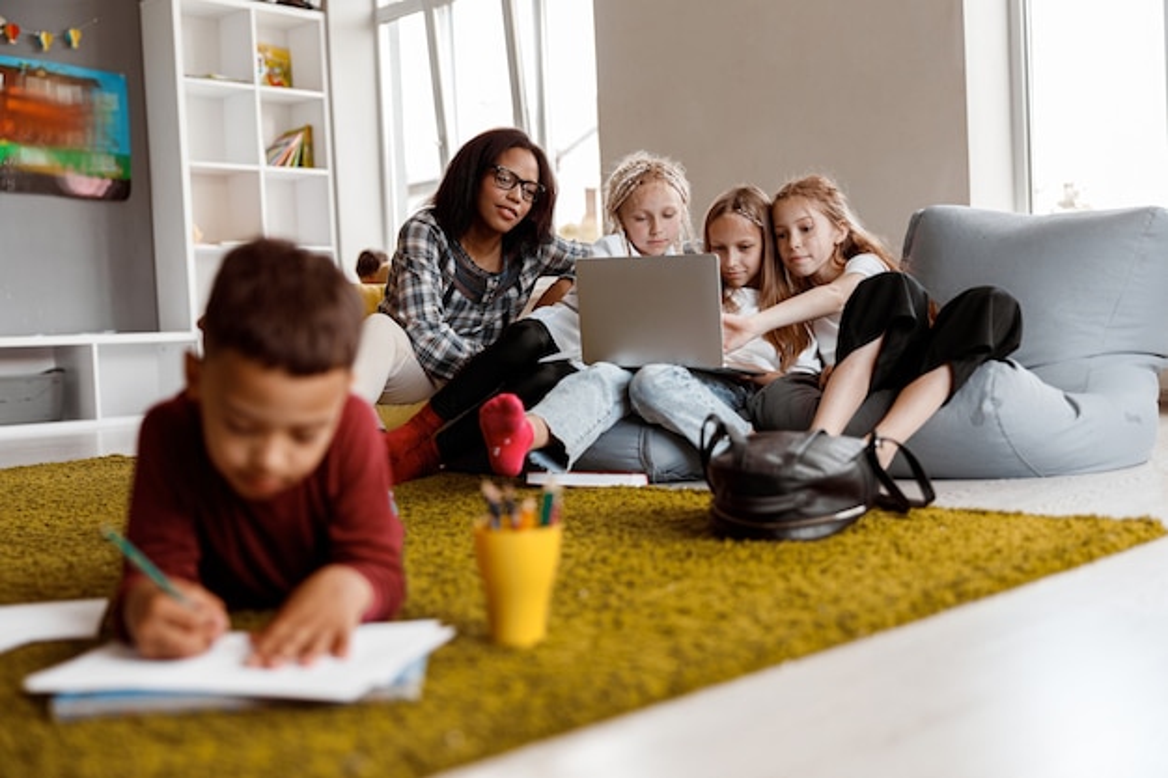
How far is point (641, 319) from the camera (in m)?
2.596
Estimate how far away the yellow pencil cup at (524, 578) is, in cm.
127.7
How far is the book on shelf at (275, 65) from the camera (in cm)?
626.2
